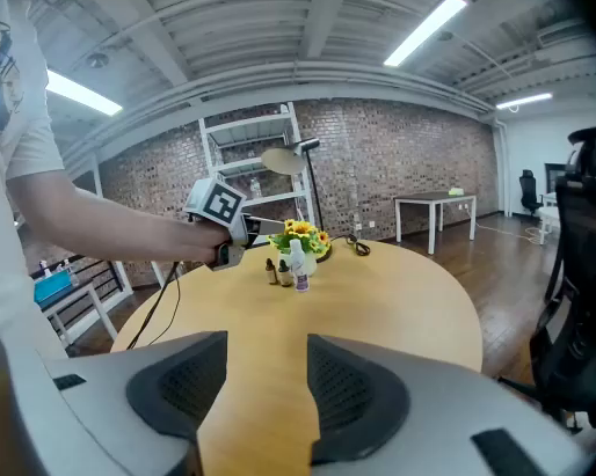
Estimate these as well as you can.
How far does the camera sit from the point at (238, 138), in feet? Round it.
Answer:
That's 7 feet.
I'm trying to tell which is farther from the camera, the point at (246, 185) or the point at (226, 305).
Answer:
The point at (246, 185), by depth.
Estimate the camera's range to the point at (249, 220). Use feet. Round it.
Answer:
About 1 foot.
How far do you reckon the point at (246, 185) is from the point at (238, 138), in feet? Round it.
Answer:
Approximately 2 feet.
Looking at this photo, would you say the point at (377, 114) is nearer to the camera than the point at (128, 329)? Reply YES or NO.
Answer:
NO
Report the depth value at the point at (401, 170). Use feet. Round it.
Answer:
The depth is 9 feet.
